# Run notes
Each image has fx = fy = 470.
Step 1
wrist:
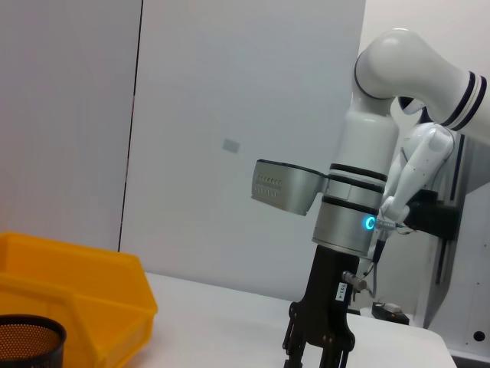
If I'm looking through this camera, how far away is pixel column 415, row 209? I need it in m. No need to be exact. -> The depth is 1.93 metres.
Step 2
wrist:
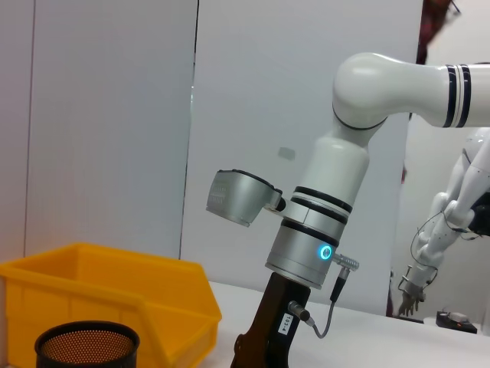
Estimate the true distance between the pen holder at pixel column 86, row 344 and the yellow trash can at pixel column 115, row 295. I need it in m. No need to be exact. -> The distance is about 0.05 metres.
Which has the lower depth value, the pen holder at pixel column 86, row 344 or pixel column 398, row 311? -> The pen holder at pixel column 86, row 344, it seems.
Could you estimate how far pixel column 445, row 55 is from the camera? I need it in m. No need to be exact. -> Maybe 2.56 metres.
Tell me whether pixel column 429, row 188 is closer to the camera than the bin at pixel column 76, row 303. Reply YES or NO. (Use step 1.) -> NO
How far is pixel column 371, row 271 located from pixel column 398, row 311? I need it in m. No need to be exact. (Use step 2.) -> About 1.40 metres, straight-line.
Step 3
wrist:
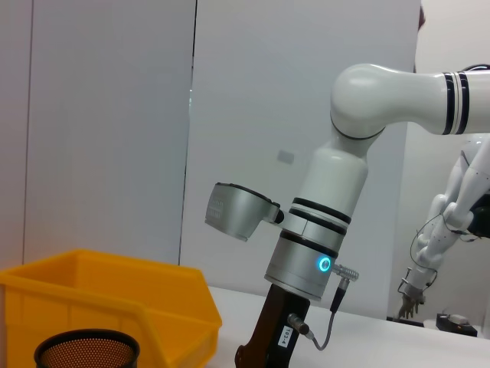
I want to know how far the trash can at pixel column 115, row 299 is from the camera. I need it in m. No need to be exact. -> Estimated at 0.46 metres.
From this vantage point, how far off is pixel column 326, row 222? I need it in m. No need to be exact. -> The camera is 0.46 metres from pixel column 326, row 222.
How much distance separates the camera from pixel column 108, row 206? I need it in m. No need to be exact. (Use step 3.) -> Roughly 0.70 metres.
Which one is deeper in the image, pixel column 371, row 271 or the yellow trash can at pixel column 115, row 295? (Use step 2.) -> Farther: pixel column 371, row 271
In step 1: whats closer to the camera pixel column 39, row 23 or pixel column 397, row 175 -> The closer one is pixel column 39, row 23.
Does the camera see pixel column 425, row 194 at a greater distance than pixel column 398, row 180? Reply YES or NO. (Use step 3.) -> YES
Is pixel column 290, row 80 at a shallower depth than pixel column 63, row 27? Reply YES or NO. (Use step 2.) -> NO
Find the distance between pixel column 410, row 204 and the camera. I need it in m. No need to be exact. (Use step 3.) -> Depth: 2.52 metres.
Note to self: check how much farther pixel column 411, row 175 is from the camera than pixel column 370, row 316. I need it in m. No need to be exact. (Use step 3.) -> by 1.70 metres
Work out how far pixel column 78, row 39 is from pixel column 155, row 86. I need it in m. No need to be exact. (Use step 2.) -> Looks like 0.20 metres.
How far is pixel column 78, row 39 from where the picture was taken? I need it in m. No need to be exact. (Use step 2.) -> That's 0.60 metres.
